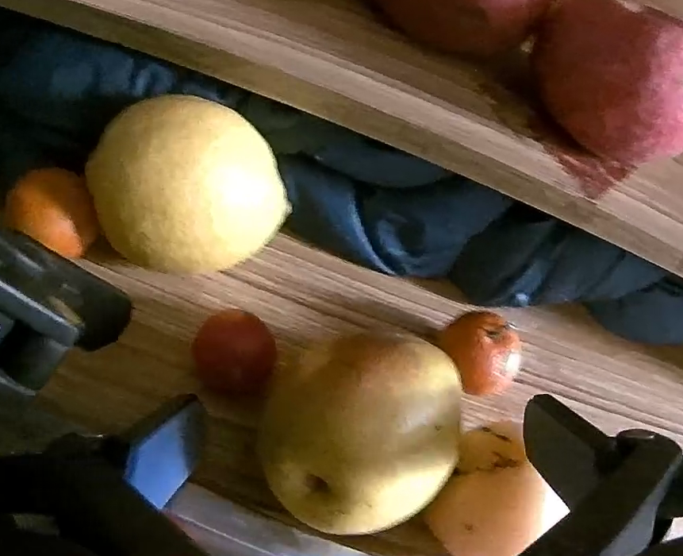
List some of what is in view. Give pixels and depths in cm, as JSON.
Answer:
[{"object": "tiny tangerine", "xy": [483, 352], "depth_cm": 19.3}, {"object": "cherry tomato", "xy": [235, 350], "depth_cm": 17.0}, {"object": "pale orange fruit", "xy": [491, 501], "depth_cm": 15.0}, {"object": "yellow-green pear", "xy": [360, 453], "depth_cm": 13.3}, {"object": "big yellow citrus", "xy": [186, 183], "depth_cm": 16.5}]

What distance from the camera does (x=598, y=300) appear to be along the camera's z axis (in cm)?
23.5

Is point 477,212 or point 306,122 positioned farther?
point 477,212

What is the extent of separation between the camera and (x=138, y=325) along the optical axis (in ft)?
0.603

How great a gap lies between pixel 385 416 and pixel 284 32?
12.6 cm

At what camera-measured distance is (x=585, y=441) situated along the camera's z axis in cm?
9.6

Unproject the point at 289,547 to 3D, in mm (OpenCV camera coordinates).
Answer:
(-14, 71, 144)

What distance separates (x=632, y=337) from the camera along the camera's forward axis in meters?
0.243

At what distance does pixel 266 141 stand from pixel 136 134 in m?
0.047

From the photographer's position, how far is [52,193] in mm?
172

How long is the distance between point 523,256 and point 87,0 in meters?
0.181

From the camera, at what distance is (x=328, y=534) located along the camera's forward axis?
0.515 ft

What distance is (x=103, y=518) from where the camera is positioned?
67 millimetres

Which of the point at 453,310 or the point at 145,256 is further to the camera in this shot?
the point at 453,310

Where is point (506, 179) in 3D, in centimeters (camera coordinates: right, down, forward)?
(5.3, -3.2, 18.5)

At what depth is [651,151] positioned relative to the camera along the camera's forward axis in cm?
18.1

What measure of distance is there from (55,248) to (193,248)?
48 millimetres
